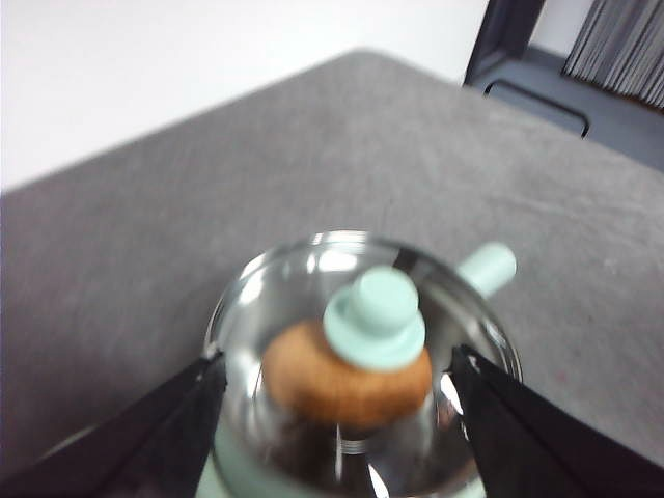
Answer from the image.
Determine whether the gripper is lined up with the lid near 271,451 to a tolerance of 0.04 m. Return a boolean.
Answer: false
